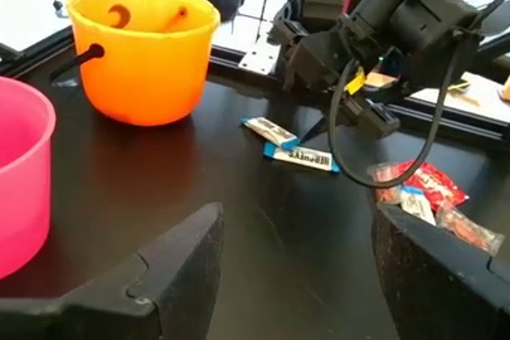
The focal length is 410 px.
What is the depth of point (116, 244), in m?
0.37
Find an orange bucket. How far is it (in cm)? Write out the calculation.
Position in the image: (161, 52)
Edge pixels: (75, 36), (205, 69)
Apparent size = sqrt((205 - 75)^2 + (69 - 36)^2) = 134 px
Actual size ≈ 14.8 cm
Depth = focal length * actual size / apparent size = 410 * 14.8 / 134 = 45.3 cm
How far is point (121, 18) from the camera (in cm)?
54.7
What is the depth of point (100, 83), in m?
0.46
